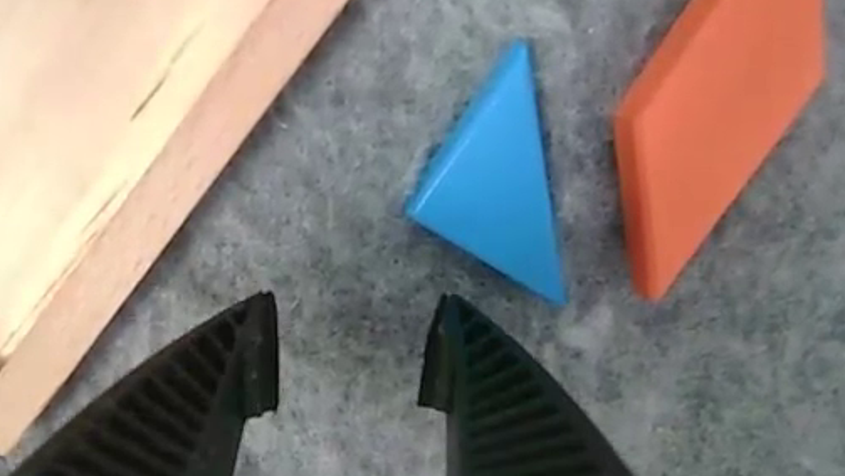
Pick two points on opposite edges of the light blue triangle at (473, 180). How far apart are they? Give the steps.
Actual size ≈ 2.3 cm
Opposite edges: (414, 189), (549, 170)
Size in the image = √((549 - 414)² + (189 - 170)²) = 136 px
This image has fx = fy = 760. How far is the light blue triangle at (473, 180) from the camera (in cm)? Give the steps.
Distance = focal length × actual size / size in the image = 760 × 2.3 / 136 = 12.9 cm
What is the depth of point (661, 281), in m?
0.135
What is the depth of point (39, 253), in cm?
13.3
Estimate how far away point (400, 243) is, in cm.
13.9
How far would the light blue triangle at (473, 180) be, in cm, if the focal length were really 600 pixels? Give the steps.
Distance = focal length × actual size / size in the image = 600 × 2.3 / 136 = 10.1 cm
